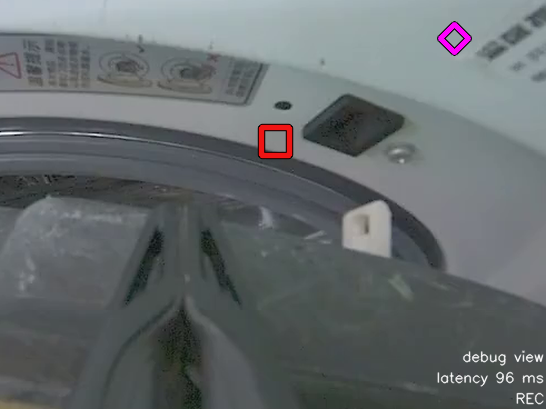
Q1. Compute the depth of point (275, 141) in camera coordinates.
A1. 182 millimetres.

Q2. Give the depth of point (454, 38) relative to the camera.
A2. 112 millimetres.

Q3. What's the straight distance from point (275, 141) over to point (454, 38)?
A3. 79 millimetres.

